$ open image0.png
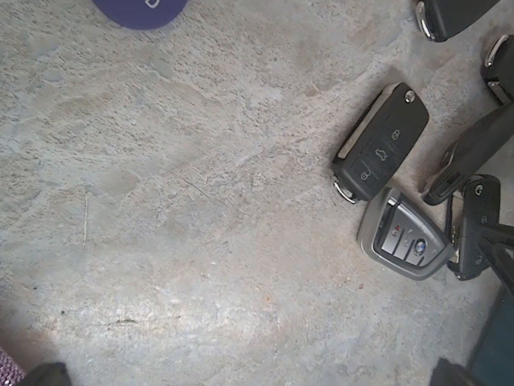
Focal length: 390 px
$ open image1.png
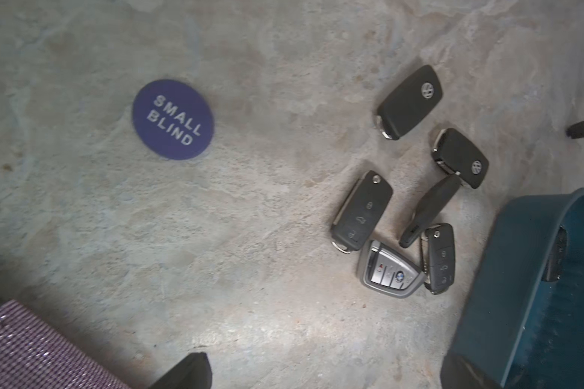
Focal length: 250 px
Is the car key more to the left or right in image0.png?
Right.
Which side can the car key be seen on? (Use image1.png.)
Right.
